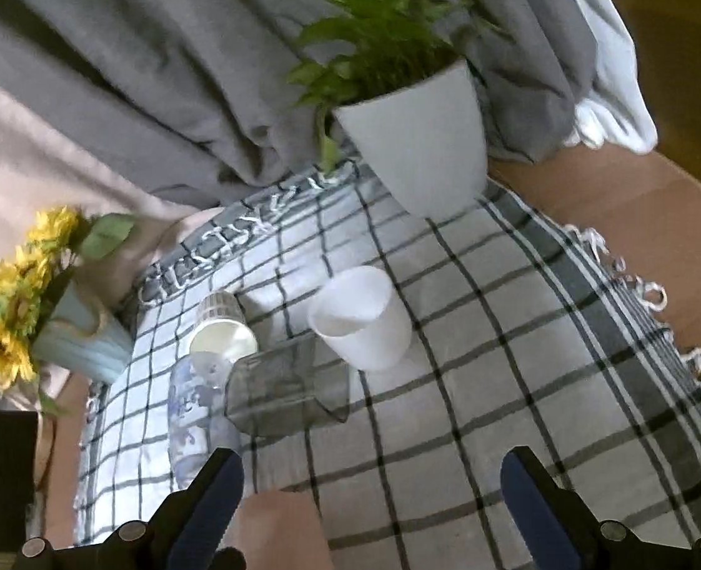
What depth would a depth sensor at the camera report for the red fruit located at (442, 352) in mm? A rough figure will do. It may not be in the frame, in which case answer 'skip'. skip
What is the depth value of the white plant pot located at (416, 132) in mm? A rough figure will do. It may not be in the frame, in which case answer 'skip'. ~317 mm
Next: the spot at pixel (404, 326) or the spot at pixel (217, 531), which is closer to the camera? the spot at pixel (217, 531)
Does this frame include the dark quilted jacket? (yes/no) no
